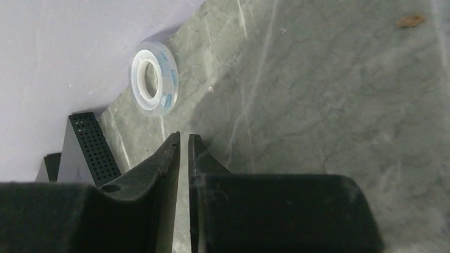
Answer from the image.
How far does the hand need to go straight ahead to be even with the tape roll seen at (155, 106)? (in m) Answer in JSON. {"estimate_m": 0.028}
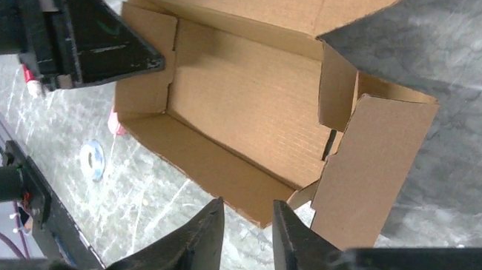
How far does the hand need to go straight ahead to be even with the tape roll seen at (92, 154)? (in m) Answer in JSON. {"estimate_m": 0.192}
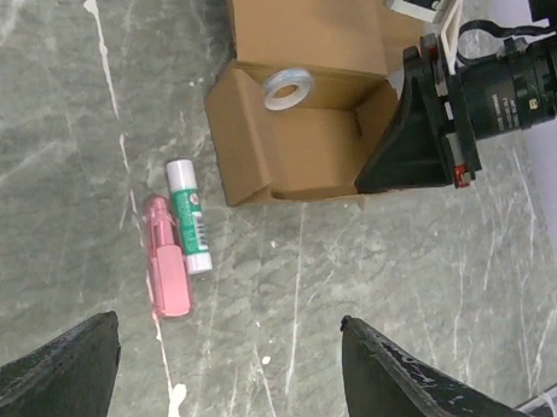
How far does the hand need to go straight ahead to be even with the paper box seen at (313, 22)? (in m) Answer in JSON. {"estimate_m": 0.349}
